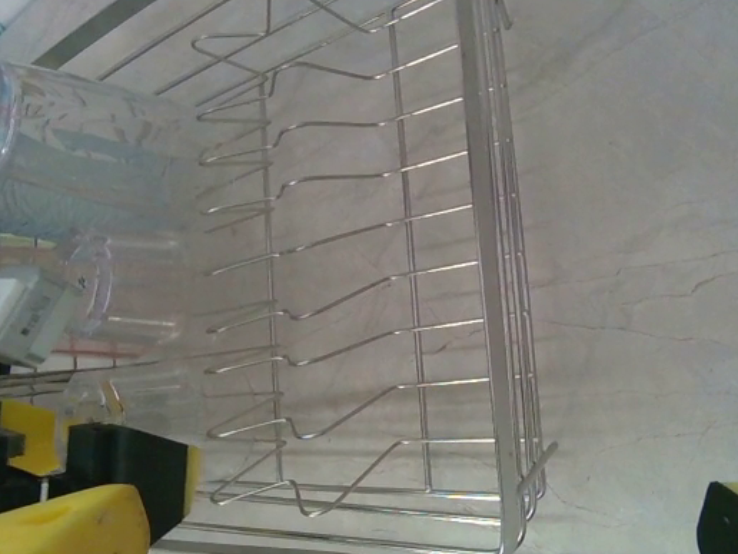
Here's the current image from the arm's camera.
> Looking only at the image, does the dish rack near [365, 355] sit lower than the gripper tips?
No.
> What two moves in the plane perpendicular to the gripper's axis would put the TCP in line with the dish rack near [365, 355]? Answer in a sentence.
The alignment correction needed for the dish rack near [365, 355] in the tool frame is 3.3 centimetres to the left and 11.4 centimetres down.
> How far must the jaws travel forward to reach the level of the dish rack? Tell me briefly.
Roughly 23.4 centimetres ahead of the tips.
